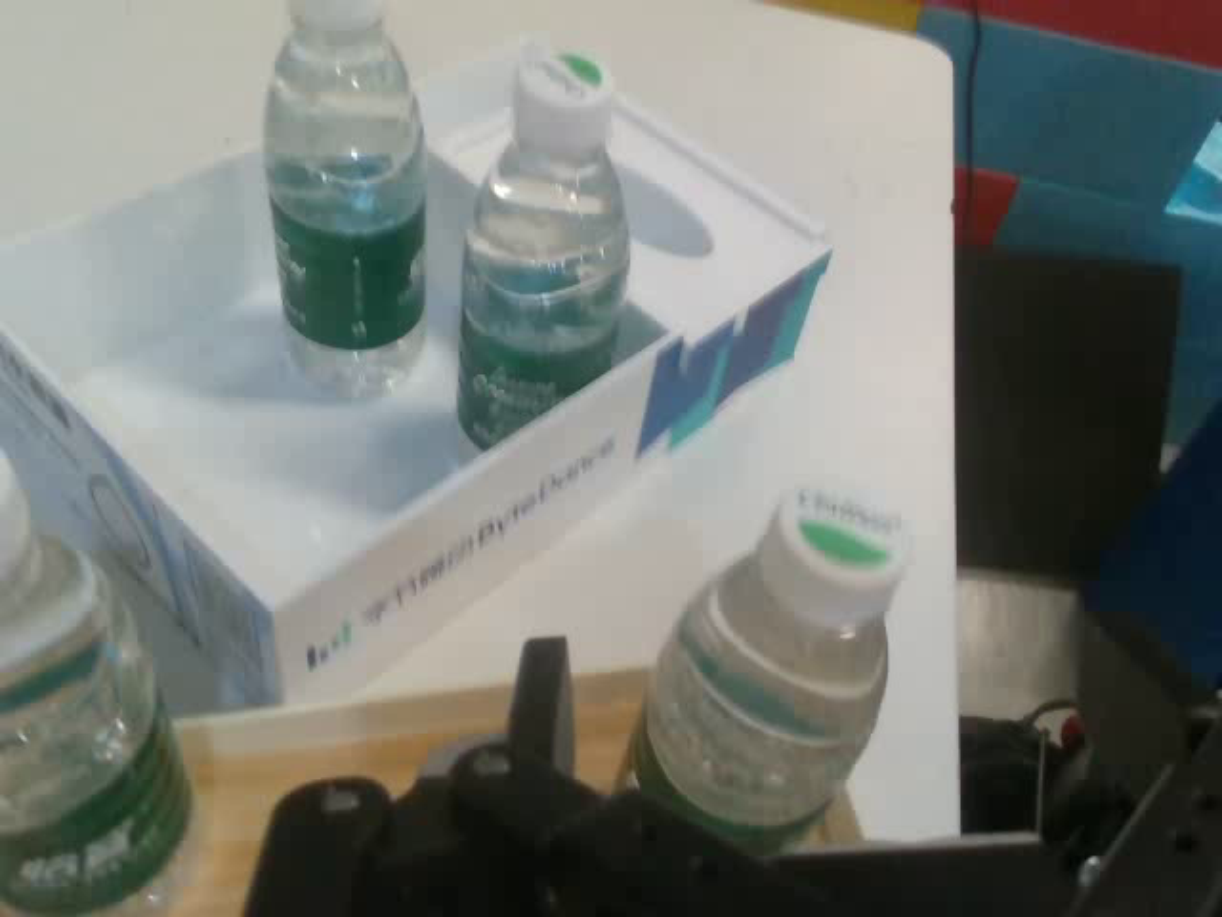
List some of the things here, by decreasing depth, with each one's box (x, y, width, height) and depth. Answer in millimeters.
- white cardboard box: [0, 50, 831, 653]; 460 mm
- clear plastic water bottle: [265, 0, 161, 397]; 417 mm
- wooden tray: [172, 671, 687, 246]; 394 mm
- clear plastic water bottle: [458, 48, 172, 401]; 389 mm
- clear plastic water bottle: [626, 489, 281, 365]; 288 mm
- clear plastic water bottle: [0, 453, 193, 462]; 287 mm

